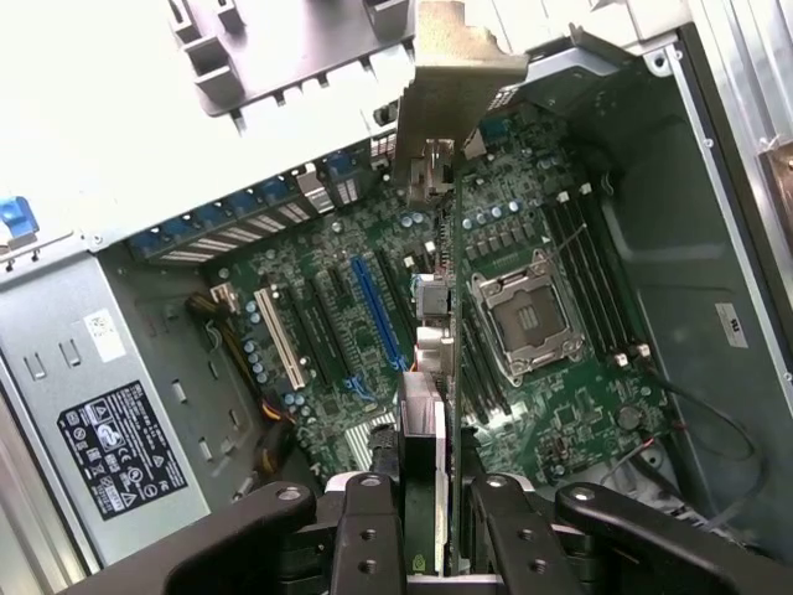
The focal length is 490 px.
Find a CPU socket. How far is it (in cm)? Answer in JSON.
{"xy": [524, 310], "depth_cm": 41.1}
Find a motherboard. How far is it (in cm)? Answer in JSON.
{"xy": [558, 402], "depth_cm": 41.8}
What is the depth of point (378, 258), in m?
0.396
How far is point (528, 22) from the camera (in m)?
0.419
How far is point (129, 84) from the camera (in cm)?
41.1
